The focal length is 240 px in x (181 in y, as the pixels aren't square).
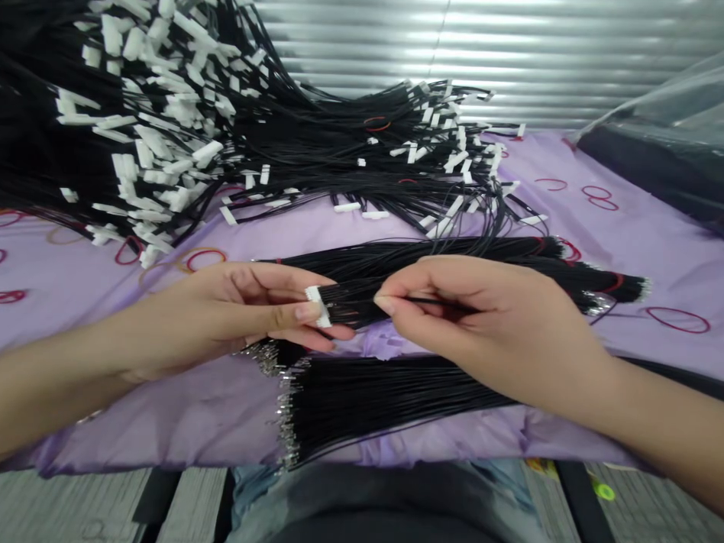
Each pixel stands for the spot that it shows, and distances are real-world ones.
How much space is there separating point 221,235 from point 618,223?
453mm

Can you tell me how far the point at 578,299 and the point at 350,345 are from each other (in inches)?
7.79

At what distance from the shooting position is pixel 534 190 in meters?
0.337

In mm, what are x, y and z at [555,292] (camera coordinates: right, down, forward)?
(72, 10, 94)

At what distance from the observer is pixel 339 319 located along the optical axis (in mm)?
144

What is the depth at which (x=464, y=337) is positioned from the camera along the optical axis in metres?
0.107

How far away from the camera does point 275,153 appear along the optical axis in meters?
0.303

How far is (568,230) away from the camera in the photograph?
11.53 inches

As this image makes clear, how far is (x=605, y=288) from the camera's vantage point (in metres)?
0.209

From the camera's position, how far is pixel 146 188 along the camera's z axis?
0.789 feet

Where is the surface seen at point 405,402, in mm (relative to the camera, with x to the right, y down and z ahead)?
(28, 114, 160)

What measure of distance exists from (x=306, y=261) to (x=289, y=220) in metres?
0.103

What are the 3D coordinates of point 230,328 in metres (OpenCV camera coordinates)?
(-0.062, 0.036, 0.110)

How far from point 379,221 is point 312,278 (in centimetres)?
17.3

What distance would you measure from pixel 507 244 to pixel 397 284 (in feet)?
0.489

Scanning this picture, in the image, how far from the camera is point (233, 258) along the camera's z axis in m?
0.237

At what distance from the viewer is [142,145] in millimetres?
216
